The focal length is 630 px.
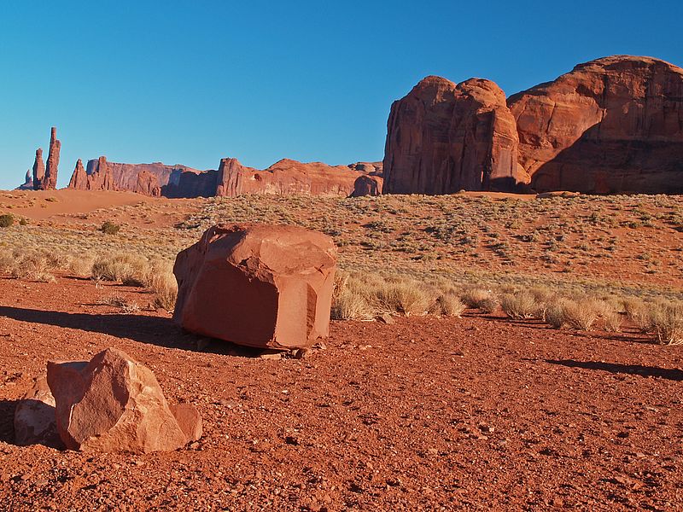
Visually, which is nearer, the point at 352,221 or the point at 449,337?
the point at 449,337

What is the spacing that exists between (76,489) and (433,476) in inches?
88.3

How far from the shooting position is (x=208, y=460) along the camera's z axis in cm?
427

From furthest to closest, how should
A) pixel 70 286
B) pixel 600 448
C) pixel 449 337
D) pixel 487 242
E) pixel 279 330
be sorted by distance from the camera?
pixel 487 242 > pixel 70 286 > pixel 449 337 > pixel 279 330 > pixel 600 448

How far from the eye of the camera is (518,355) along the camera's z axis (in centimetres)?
988

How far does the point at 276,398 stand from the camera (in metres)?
6.35

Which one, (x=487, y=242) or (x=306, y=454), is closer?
(x=306, y=454)

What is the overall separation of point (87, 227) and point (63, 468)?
53.2 m

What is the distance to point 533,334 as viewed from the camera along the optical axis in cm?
1231

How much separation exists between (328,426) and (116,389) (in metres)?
1.98

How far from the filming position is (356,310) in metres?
13.0

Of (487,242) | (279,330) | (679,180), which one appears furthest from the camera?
(679,180)

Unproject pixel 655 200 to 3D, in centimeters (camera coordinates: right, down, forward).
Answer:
(2680, -470, 5318)

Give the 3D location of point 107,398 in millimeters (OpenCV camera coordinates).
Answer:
(-1514, 928, 4171)

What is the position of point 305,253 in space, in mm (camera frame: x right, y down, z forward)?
(-508, -42, 8923)

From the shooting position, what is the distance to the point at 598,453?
506 cm

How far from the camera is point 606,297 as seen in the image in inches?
823

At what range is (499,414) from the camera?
20.4ft

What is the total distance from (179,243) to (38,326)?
35.3 m

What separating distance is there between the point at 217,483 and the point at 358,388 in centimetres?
344

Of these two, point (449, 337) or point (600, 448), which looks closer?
point (600, 448)

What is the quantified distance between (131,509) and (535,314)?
13.2m

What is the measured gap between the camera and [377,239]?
152 ft
